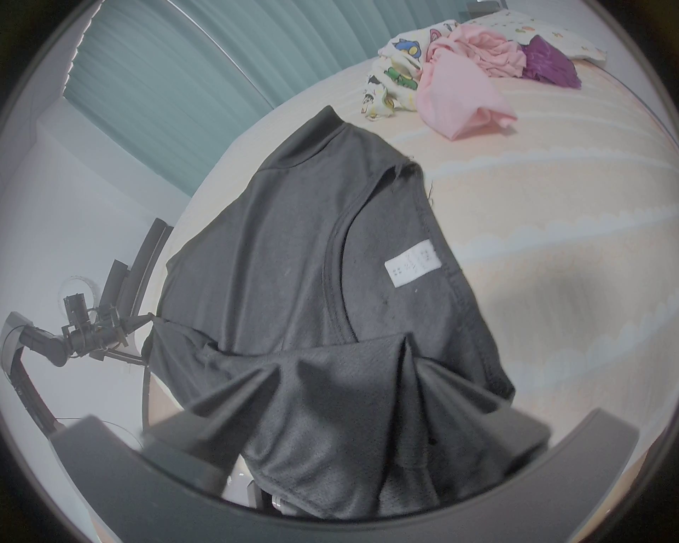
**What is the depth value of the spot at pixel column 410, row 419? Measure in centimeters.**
Somewhere near 6.6cm.

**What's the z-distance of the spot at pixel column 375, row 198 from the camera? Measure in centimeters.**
About 14.1cm.

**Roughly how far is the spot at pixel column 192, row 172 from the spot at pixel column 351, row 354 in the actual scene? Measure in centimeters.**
Looks like 266.1cm.

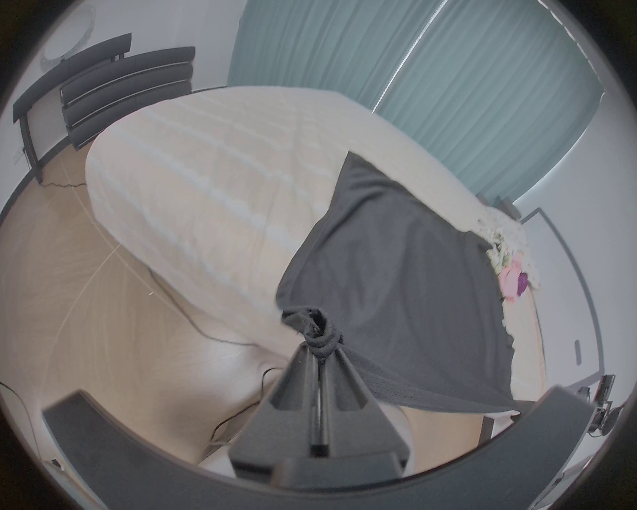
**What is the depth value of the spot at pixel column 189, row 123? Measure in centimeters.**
Somewhere near 22.2cm.

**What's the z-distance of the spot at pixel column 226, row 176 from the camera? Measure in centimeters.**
About 19.2cm.

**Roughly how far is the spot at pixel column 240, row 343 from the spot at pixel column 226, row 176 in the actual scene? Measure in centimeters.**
Looks like 48.6cm.

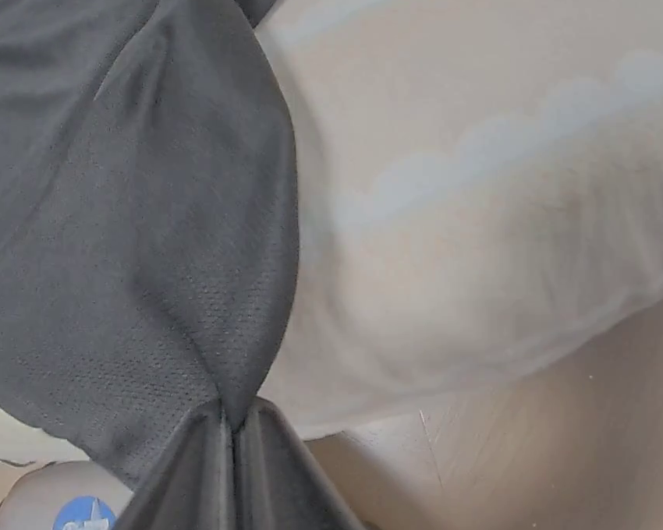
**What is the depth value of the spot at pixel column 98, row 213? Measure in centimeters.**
Somewhere near 12.9cm.

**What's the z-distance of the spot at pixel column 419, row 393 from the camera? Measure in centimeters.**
About 14.9cm.

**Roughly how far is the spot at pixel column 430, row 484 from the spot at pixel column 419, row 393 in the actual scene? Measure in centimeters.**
Looks like 41.6cm.

